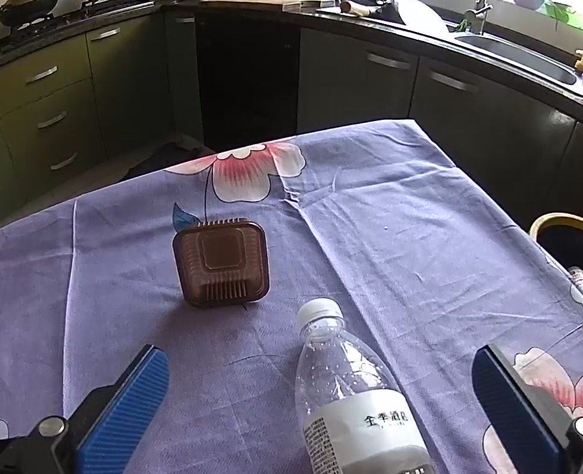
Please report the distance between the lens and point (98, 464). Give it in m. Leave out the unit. 0.065
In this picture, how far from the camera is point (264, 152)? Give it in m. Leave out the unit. 0.425
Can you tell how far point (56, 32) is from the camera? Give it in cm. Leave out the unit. 113.8
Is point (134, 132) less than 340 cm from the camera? Yes
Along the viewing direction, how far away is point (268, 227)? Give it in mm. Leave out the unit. 364
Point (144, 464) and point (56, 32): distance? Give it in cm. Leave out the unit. 164.0
